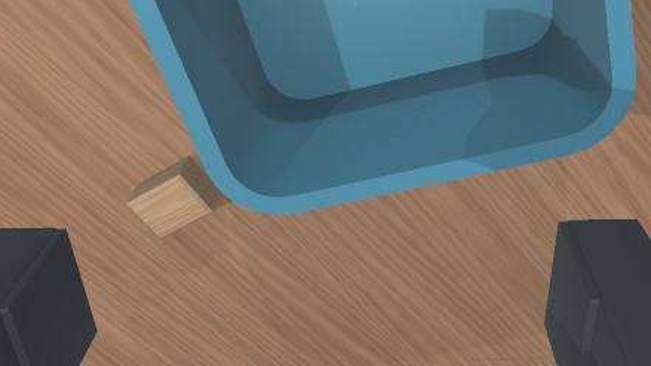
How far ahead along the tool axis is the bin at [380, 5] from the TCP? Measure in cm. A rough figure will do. 17cm
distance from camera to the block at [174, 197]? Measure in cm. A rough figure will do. 26cm
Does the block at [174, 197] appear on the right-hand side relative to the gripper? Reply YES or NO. NO
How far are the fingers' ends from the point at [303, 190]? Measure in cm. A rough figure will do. 11cm
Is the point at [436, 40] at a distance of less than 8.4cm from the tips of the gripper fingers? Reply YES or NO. NO
